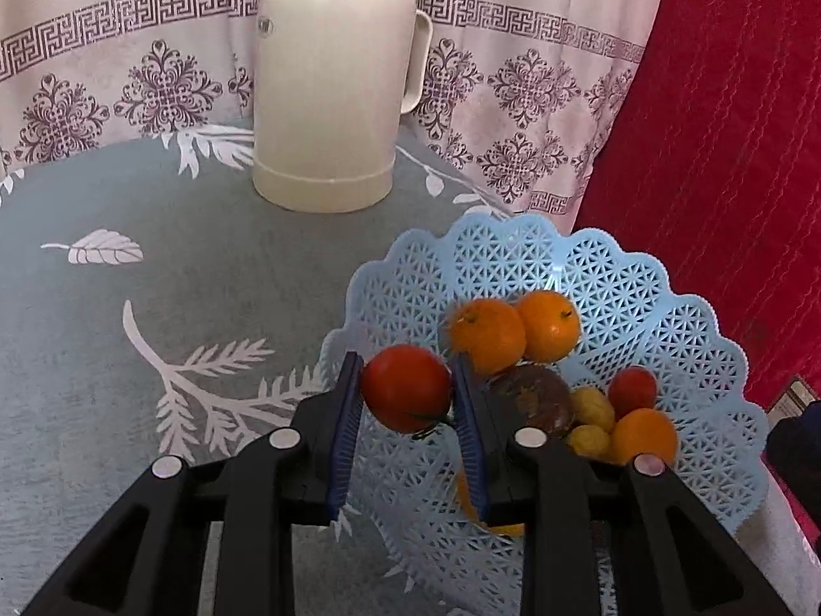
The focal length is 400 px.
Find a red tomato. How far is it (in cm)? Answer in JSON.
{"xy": [406, 389], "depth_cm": 10.7}
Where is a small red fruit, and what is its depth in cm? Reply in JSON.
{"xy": [633, 389], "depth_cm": 17.4}
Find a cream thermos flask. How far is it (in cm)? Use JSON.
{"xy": [338, 59], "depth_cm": 24.0}
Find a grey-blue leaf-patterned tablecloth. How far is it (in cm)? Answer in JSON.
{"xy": [87, 358], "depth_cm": 16.1}
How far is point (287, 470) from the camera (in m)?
0.07
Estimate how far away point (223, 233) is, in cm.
26.4
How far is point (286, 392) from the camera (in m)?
0.18
